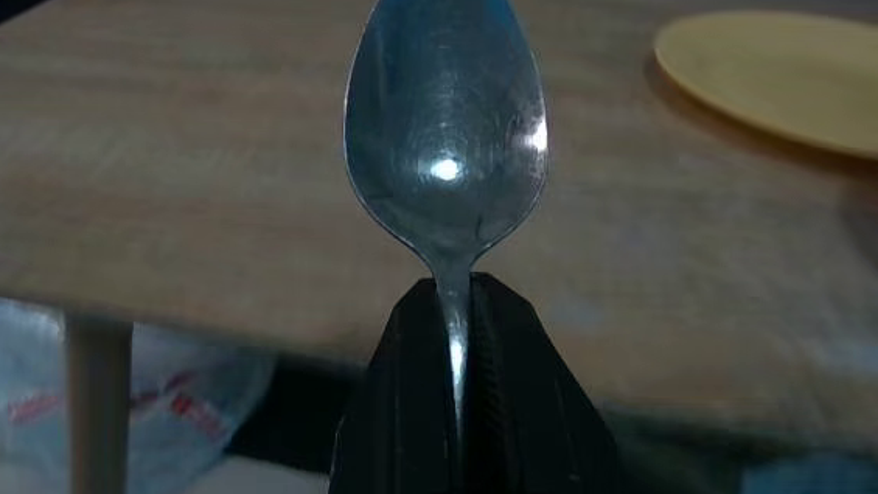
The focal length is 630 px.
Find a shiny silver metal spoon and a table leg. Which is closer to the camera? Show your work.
Shiny silver metal spoon: at (445, 132), depth ~ 11.9 cm
Table leg: at (98, 345), depth ~ 42.8 cm
Comparison: 11.9 < 42.8
Answer: shiny silver metal spoon
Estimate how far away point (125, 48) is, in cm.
42.6
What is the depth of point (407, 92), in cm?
12.1
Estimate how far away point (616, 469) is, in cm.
7.0
